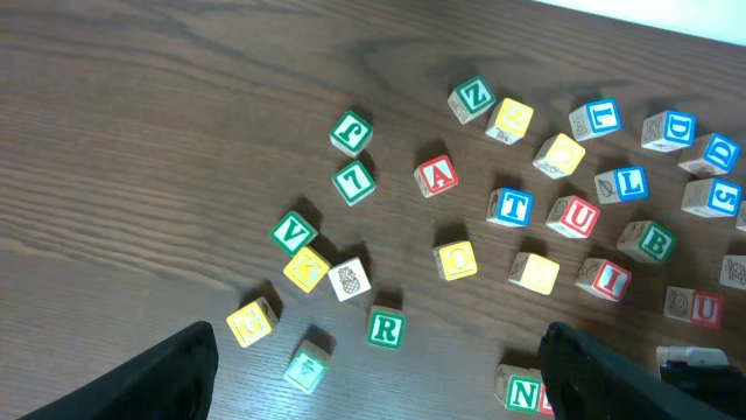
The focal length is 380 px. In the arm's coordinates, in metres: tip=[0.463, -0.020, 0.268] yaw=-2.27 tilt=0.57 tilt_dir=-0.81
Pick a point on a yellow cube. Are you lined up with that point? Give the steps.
Yellow cube: pixel (307, 268)
Going straight down, the gripper lands at: (354, 277)
Error right in the picture ≈ -0.041 m
Error up in the picture ≈ 0.007 m
Picture right, in the arm's axes = (cos(yaw), sin(yaw)) = (cos(-2.27), sin(-2.27)) = (-0.644, -0.765)
Picture up, in the arm's axes = (-sin(yaw), cos(yaw)) = (0.765, -0.644)
Move = error right × picture right + error up × picture up = -0.041 × (-0.644, -0.765) + 0.007 × (0.765, -0.644) = (0.032, 0.027) m
Goal = tip + move = (0.463, -0.020) + (0.032, 0.027) = (0.495, 0.007) m
Length of the move = √(0.032² + 0.027²) = 0.042 m
Lined up (within 0.02 m)? 0.042 ≥ 0.02, so no
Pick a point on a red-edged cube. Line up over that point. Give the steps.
Red-edged cube: pixel (436, 176)
Going straight down, the gripper lands at: (354, 277)
Error right in the picture ≈ 0.075 m
Error up in the picture ≈ 0.091 m
Picture right, in the arm's axes = (cos(yaw), sin(yaw)) = (cos(-2.27), sin(-2.27)) = (-0.644, -0.765)
Picture up, in the arm's axes = (-sin(yaw), cos(yaw)) = (0.765, -0.644)
Move = error right × picture right + error up × picture up = 0.075 × (-0.644, -0.765) + 0.091 × (0.765, -0.644) = (0.021, -0.116) m
Goal = tip + move = (0.463, -0.020) + (0.021, -0.116) = (0.484, -0.136) m
Length of the move = √(0.021² + (-0.116)²) = 0.118 m
Lined up to begin with (within 0.02 m)? 0.118 ≥ 0.02, so no
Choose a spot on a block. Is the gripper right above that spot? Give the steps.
Block: pixel (561, 153)
Going straight down, the gripper lands at: (354, 277)
Error right in the picture ≈ 0.193 m
Error up in the picture ≈ 0.115 m
Picture right, in the arm's axes = (cos(yaw), sin(yaw)) = (cos(-2.27), sin(-2.27)) = (-0.644, -0.765)
Picture up, in the arm's axes = (-sin(yaw), cos(yaw)) = (0.765, -0.644)
Move = error right × picture right + error up × picture up = 0.193 × (-0.644, -0.765) + 0.115 × (0.765, -0.644) = (-0.036, -0.222) m
Goal = tip + move = (0.463, -0.020) + (-0.036, -0.222) = (0.427, -0.242) m
Length of the move = √((-0.036)² + (-0.222)²) = 0.225 m
Lined up (within 0.02 m)? 0.225 ≥ 0.02, so no
